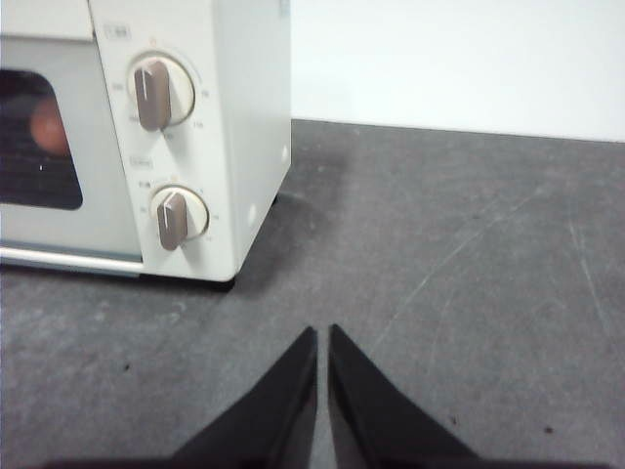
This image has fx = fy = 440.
Question: Tapping the cream toaster oven at x=146, y=107 on its right side as the camera sees it: will that move the cream toaster oven at x=146, y=107 away from the egg at x=46, y=127?
Answer: no

Question: Working left-to-right across the frame, which of the egg at x=46, y=127 and the cream toaster oven at x=146, y=107 gets handled last, the cream toaster oven at x=146, y=107 or the egg at x=46, y=127?
Answer: the cream toaster oven

